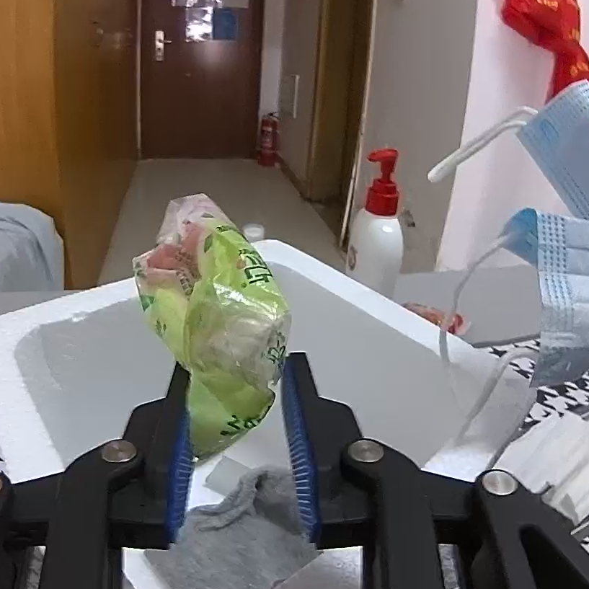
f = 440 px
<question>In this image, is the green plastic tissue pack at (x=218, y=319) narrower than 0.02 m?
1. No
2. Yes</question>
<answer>1</answer>
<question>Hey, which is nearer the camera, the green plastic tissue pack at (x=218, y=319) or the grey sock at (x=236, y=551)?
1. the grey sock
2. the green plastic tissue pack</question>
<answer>2</answer>
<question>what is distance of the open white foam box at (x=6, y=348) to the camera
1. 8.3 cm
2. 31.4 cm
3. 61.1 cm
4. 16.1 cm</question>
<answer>4</answer>
